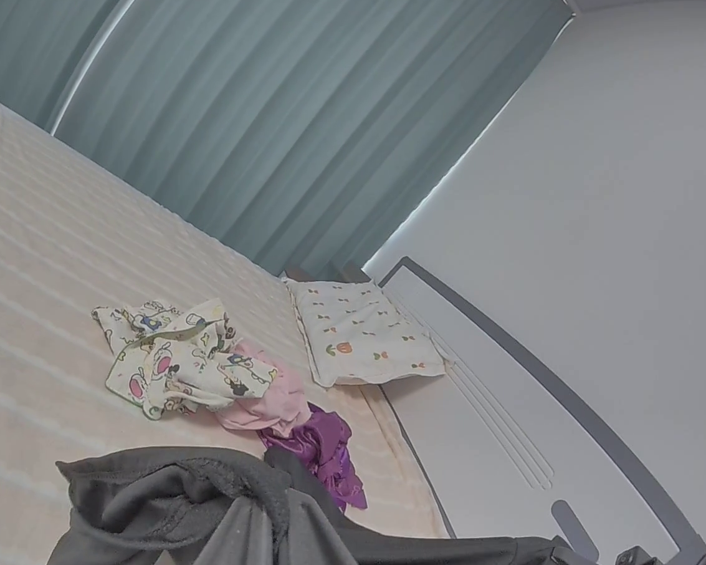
pixel (x=412, y=148) vs pixel (x=186, y=382) depth delta (cm): 134.5
pixel (x=243, y=104) z distance from camera (cm): 139.5
distance between pixel (x=42, y=187) and pixel (x=52, y=143) (cm): 50.1
